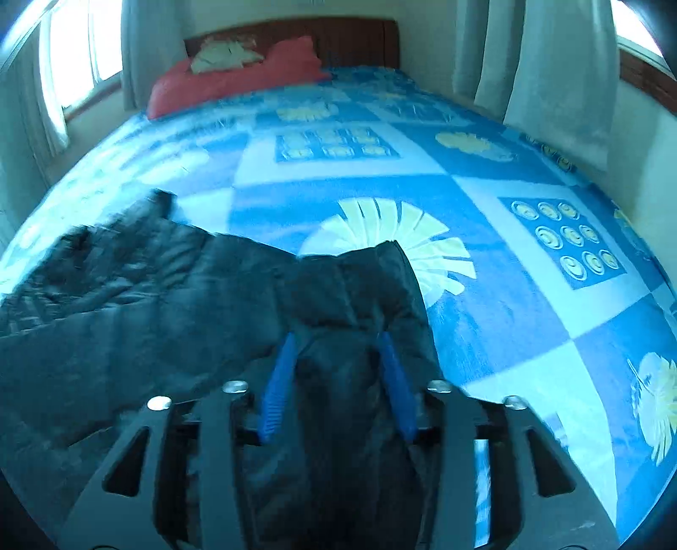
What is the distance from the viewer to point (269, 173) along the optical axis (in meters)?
0.260

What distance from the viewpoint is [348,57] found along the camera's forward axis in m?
0.951

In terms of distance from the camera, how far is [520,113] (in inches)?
11.26

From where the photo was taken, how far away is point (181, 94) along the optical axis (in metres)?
0.705

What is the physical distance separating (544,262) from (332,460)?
218 mm

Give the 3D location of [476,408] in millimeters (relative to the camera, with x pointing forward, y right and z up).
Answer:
(62, 41, -40)

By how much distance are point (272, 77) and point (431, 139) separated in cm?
77.9

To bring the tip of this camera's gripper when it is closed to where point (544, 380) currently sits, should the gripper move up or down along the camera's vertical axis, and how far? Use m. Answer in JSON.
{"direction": "down", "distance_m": 0.027}

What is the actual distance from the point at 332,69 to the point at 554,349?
1.315 metres

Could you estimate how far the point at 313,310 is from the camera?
5.26 inches

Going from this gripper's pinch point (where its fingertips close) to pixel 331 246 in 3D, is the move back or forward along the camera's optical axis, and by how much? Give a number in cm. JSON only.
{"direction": "forward", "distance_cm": 5.5}

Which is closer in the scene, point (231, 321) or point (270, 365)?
point (270, 365)

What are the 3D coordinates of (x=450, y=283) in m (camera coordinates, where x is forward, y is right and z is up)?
(0.160, 0.074, -0.006)

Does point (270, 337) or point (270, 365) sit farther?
point (270, 337)

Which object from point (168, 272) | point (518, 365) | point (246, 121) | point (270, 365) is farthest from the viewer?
point (246, 121)

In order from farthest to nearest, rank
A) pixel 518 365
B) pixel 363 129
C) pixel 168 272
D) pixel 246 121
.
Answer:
pixel 246 121
pixel 363 129
pixel 168 272
pixel 518 365

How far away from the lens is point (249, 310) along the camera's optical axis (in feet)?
0.437

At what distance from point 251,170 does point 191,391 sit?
0.242 metres

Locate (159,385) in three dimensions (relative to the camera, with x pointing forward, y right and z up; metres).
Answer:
(0.102, -0.093, -0.058)

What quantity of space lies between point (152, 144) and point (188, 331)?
0.590m

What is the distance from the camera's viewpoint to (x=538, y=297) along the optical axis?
14.9 centimetres

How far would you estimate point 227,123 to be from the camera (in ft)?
1.442

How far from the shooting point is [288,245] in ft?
0.606

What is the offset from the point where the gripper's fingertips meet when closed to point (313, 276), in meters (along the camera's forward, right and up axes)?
(0.017, -0.016, 0.035)

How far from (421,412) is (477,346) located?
8.5 cm

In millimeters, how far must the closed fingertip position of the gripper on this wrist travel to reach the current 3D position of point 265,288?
53

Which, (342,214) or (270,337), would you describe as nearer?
(270,337)
